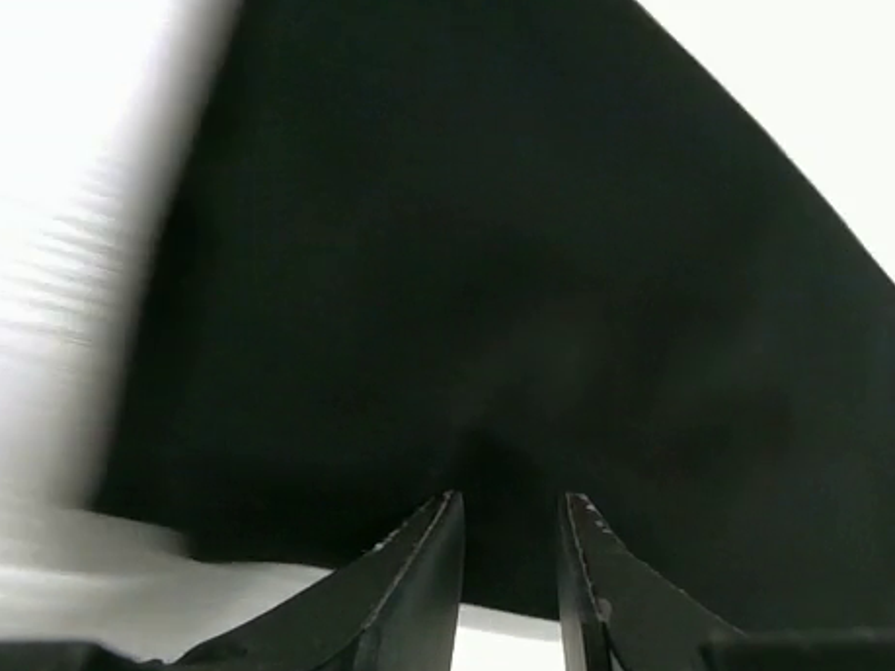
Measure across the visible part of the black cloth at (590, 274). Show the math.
Physical size ≈ 16.8 cm
Endpoints: (534, 612), (636, 6)
Size in pixels = √((636 − 534)² + (612 − 6)²) = 615 px
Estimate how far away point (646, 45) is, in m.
0.216
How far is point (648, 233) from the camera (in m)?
0.215
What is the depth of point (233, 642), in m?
0.078
